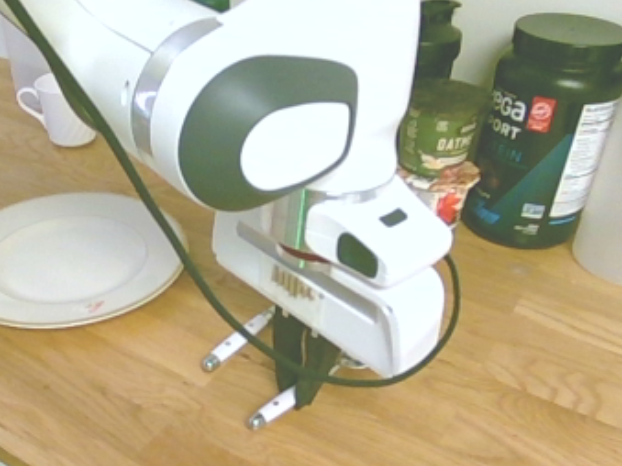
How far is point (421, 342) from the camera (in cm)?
46.8
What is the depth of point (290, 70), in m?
0.351
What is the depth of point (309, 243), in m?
0.463
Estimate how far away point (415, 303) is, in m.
0.450
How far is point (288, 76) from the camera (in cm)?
35.0
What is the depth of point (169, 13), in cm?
38.7
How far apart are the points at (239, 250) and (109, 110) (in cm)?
18.6
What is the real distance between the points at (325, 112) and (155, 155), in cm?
9.1
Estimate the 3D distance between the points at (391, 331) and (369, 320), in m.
0.021
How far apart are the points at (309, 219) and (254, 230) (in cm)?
9.5
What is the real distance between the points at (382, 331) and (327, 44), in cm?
18.8
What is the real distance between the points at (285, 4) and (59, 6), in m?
0.122
